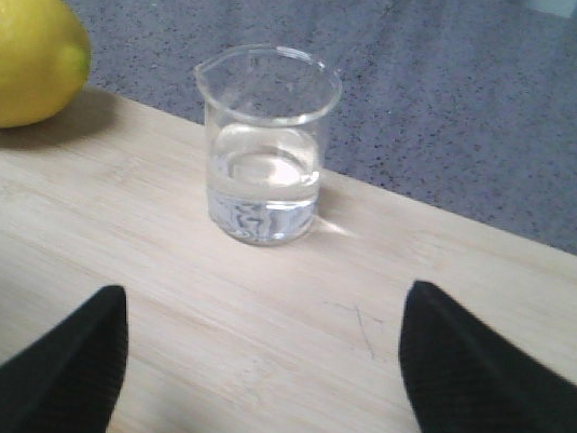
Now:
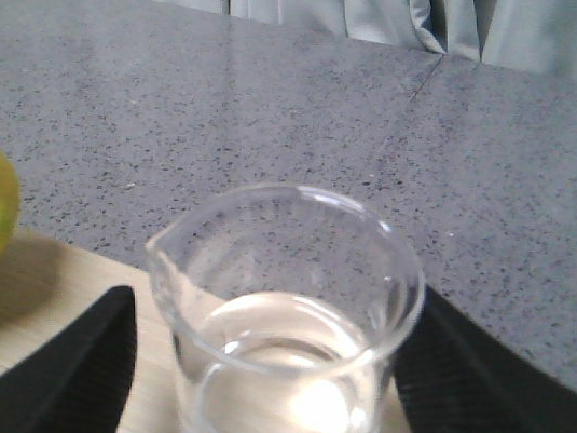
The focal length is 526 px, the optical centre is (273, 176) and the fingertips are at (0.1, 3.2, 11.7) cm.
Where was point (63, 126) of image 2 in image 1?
[98, 21]
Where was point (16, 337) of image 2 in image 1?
[93, 144]
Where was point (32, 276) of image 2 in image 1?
[98, 112]
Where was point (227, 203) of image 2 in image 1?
[237, 55]
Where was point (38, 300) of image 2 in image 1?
[103, 125]
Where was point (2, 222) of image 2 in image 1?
[85, 64]
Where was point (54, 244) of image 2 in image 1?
[108, 94]
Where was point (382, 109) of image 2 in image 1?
[357, 22]
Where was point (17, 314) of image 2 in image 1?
[91, 131]
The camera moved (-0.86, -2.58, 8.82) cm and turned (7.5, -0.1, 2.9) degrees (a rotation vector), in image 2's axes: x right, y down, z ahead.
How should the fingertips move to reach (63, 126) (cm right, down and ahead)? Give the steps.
In image 1: (98, 21)
Lens distortion: small
Corrected for the turn = (98, 21) rotated by (-7.5, 0.1, -2.9) degrees = (98, 102)
Shift in x = 98 - 63 = 35 px
Pixels from centre = 98 - 273 = -175 px
Depth = (focal length * move right - pixels from centre * move ahead) / shift = (526 * (-0.86) - (-175) * 8.82) / 35 = (-452.36 - (-1543.5)) / 35 = 1091.14 / 35 = 31.2 cm
Right of the camera = (x - centre x) * depth / focal length = (63 - 273) * 31.2 / 526 = -12.5 cm
Down from the camera = (y - centre y) * depth / focal length = (126 - 176) * 31.2 / 526 = -3.0 cm
From the fingertips = (right, down, depth) - fingertips = (-12.5, -3.0, 31.2) - (0.1, 3.2, 11.7) = (-12.6, -6.2, 19.5) cm
If I closed now, would that point be between the fingertips? no
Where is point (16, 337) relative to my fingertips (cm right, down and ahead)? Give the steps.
In image 1: (93, 144)
Lens distortion: small
Corrected for the turn = (93, 144) rotated by (-7.5, 0.1, -2.9) degrees = (94, 222)
Shift in y = 222 - 337 = -115 px
Pixels from centre = 222 - 176 = 46 px
Depth = (focal length * move down - pixels from centre * move ahead) / shift = (526 * (-2.58) - 46 * 8.82) / (-115) = (-1357.08 - 405.72) / (-115) = -1762.8 / (-115) = 15.3 cm
Right of the camera ≈ -7.4 cm
Down from the camera ≈ 4.6 cm
From the fingertips = (right, down, depth) - fingertips = (-7.4, 4.6, 15.3) - (0.1, 3.2, 11.7) = (-7.5, 1.4, 3.6) cm
If I closed now, would that point be between the fingertips? no
